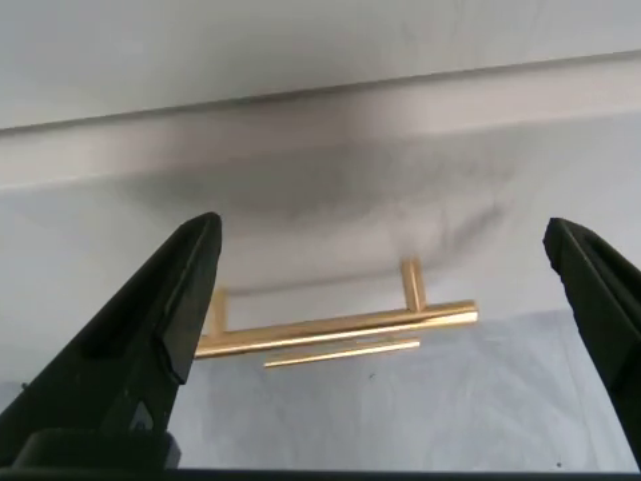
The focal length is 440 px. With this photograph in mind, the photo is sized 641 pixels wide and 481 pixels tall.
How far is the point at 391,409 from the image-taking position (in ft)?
2.02

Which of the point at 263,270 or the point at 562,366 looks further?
the point at 562,366

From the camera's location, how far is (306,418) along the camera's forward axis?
625mm

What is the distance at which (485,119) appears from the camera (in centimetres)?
13.9

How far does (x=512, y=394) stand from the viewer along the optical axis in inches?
23.71

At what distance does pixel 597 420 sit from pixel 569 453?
62 mm

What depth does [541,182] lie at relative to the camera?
18.1 centimetres

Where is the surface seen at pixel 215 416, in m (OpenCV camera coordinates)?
(-0.149, 0.253, 0.642)

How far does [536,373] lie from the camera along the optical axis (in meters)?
0.61

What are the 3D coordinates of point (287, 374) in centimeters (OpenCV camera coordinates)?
(-4.7, 19.8, 64.9)

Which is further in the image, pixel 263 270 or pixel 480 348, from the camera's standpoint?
pixel 480 348

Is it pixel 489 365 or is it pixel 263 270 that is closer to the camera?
pixel 263 270

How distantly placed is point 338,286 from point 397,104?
15.0cm

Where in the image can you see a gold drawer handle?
[345, 321]

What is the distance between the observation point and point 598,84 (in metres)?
0.14

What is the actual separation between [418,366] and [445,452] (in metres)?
0.12

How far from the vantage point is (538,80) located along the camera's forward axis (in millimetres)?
135

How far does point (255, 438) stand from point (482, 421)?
0.32 m
